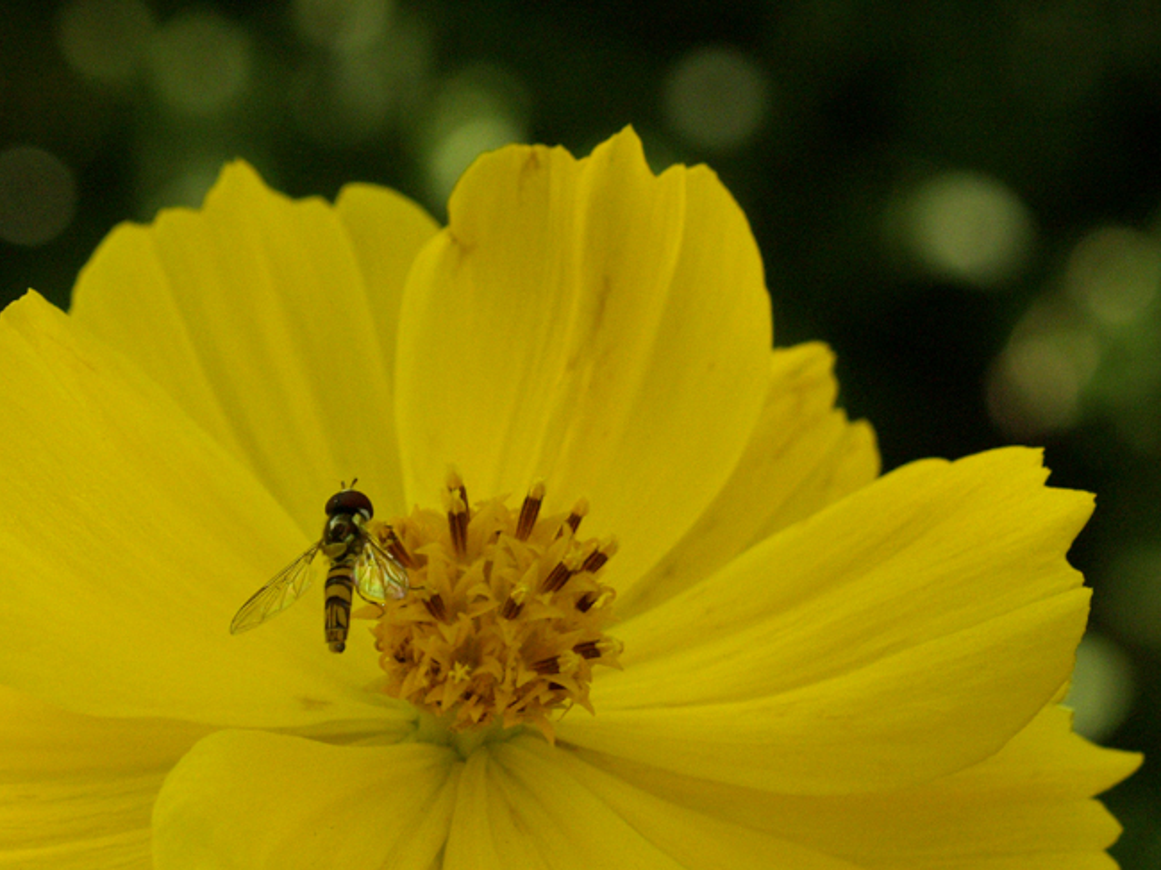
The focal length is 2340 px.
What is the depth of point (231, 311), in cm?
11.4
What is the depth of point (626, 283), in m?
0.109
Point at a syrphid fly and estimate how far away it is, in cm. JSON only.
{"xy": [342, 572], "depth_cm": 10.3}
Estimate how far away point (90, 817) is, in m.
0.099
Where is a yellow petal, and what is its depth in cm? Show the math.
Pixel: (956, 828)
Opposite edges: (602, 763), (1111, 838)
Apparent size = sqrt((1111 - 602)^2 + (838 - 763)^2) = 514 px
Actual size: about 2.3 cm
Distance = focal length * actual size / apparent size = 2340 * 2.3 / 514 = 10.5 cm
